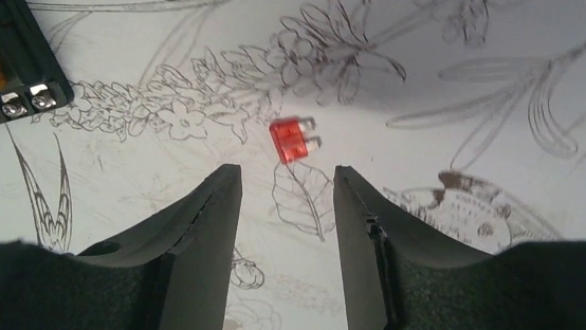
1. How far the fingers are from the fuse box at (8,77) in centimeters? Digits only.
11.2
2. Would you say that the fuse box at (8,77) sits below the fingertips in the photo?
no
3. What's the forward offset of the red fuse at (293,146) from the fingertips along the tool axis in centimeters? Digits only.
3.0
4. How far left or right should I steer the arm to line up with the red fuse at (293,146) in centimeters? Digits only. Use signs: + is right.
0.6
